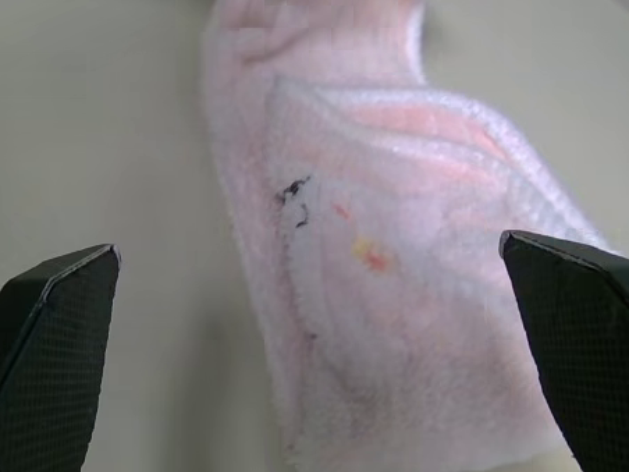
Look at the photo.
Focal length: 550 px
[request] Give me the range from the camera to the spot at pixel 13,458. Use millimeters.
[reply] Somewhere near 58 millimeters.
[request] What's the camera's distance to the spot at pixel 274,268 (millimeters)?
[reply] Roughly 173 millimeters from the viewpoint.
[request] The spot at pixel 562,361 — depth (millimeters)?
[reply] Maybe 87 millimeters.
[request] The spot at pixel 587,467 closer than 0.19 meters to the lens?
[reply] Yes.
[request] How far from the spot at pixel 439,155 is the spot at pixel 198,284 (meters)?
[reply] Looks like 0.095 meters.
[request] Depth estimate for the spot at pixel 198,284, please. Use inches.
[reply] Close to 6.5 inches.
